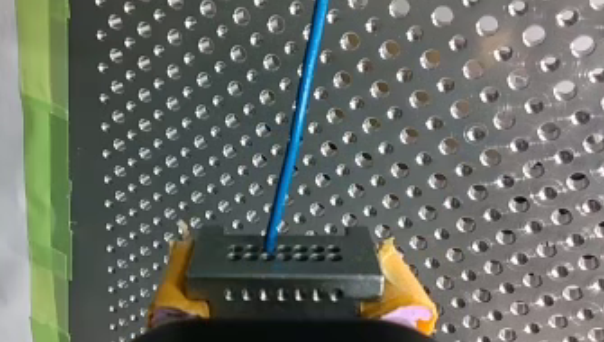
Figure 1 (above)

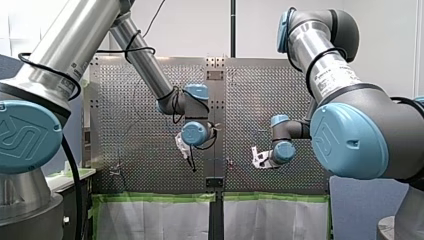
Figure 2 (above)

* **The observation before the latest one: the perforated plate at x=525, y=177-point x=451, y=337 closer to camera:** The perforated plate at x=525, y=177.
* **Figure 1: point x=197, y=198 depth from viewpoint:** 35 cm.
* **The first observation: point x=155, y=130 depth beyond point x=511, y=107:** 8 cm.
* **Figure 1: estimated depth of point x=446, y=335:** 33 cm.
